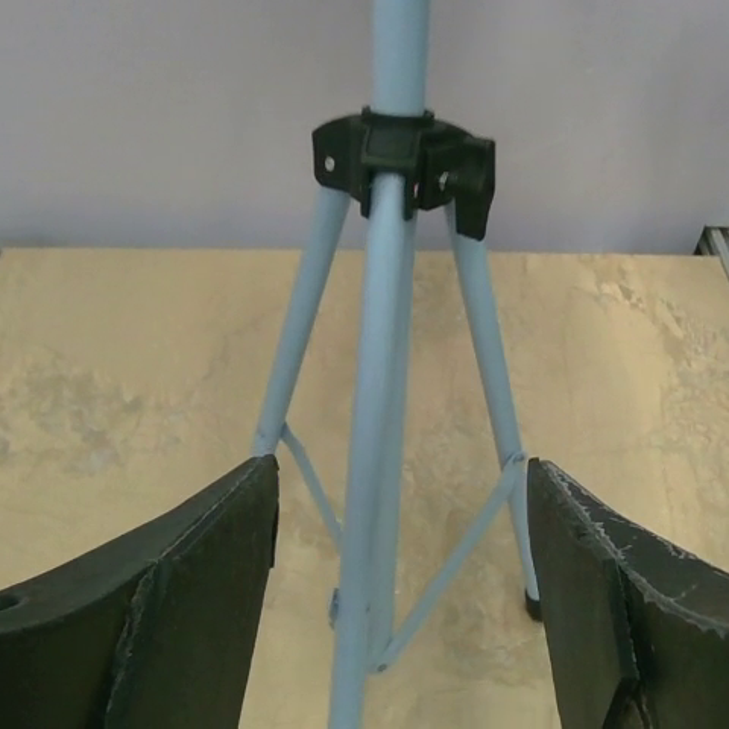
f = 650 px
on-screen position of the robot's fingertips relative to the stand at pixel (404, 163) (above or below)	below
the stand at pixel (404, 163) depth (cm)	21
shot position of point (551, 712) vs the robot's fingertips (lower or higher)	lower
